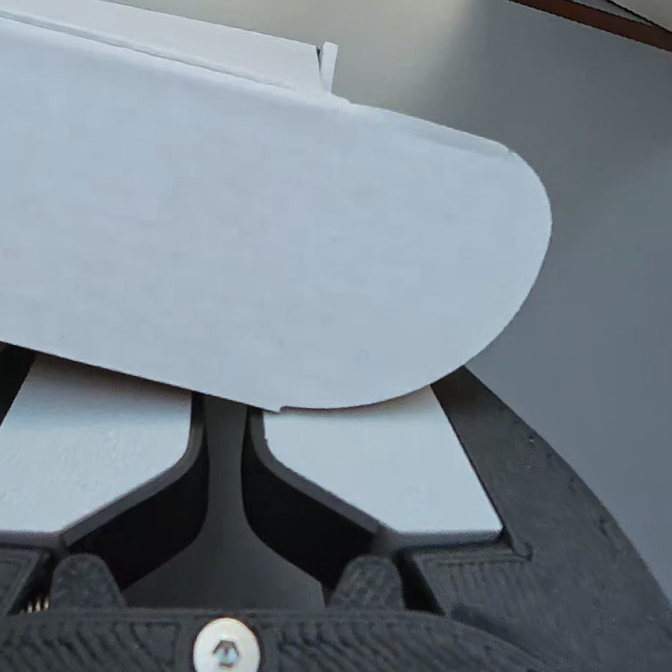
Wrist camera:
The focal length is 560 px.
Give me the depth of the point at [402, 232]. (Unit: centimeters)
I'd say 8.2 cm.
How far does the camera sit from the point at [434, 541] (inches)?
It's 2.8 in away.
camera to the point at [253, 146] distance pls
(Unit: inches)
Close to 3.0 in.
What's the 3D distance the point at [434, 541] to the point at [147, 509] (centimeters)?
It comes to 3.3 cm.
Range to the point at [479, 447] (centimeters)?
It's about 8.1 cm away.
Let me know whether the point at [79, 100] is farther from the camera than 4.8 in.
nope
